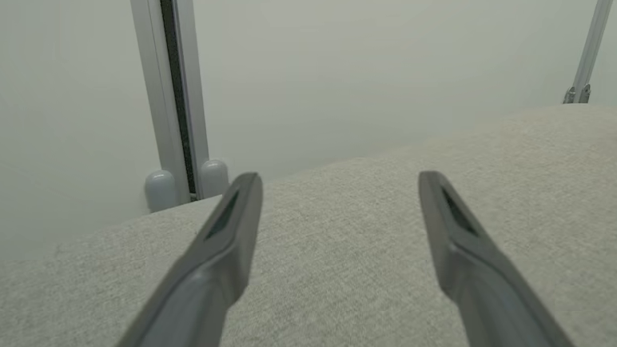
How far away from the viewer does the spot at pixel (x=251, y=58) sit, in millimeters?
546
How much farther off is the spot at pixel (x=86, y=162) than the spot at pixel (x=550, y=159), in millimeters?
202
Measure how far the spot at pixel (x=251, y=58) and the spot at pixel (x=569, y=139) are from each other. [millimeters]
403
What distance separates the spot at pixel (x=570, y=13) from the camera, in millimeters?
846
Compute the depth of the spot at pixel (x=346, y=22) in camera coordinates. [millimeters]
588
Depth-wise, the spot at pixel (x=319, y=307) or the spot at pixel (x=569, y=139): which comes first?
spot at pixel (x=319, y=307)
